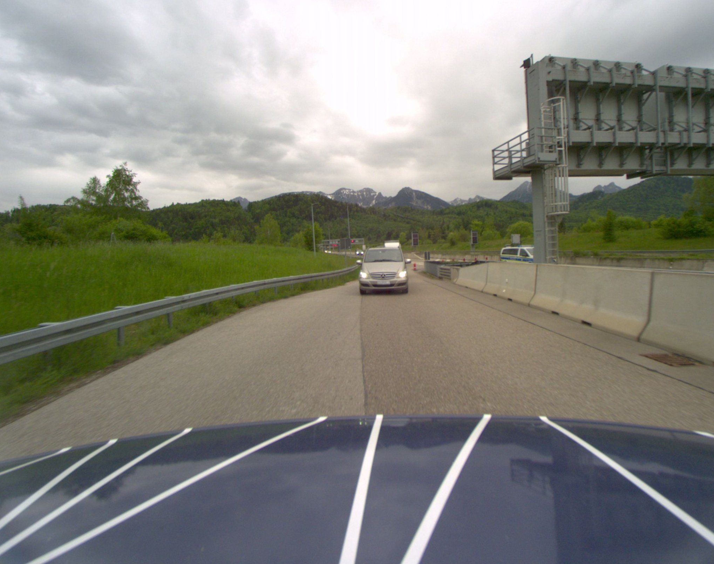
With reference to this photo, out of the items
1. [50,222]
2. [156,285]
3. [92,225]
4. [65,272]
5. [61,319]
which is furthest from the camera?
[92,225]

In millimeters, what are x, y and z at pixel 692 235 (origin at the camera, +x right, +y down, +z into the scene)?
(44813, -6084, 38765)

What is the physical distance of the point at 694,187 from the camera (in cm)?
4113

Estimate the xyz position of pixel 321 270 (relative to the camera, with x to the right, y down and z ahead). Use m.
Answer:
(-2.37, -0.90, 22.98)

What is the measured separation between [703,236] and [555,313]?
5126 centimetres

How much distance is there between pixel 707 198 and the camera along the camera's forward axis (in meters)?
37.7

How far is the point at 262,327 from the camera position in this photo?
7.82 metres

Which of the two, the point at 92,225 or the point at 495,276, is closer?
the point at 495,276

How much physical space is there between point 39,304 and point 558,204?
15169 millimetres

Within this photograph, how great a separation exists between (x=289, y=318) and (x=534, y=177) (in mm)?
10960

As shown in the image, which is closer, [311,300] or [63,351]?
[63,351]

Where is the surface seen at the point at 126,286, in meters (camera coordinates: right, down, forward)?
(-6.63, 0.10, 9.86)

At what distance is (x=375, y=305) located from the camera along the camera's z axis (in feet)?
34.2

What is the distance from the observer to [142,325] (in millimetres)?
6065

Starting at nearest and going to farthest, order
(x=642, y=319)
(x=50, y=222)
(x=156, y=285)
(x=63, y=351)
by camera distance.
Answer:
(x=63, y=351) → (x=642, y=319) → (x=156, y=285) → (x=50, y=222)

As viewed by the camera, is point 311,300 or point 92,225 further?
point 92,225

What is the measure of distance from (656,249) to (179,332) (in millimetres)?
51901

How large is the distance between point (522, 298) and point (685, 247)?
43429 mm

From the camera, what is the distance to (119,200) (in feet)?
130

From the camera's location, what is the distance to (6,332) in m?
5.80

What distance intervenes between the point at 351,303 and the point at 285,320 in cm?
292

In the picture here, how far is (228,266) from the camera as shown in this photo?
16.4 m

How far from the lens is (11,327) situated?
588 centimetres
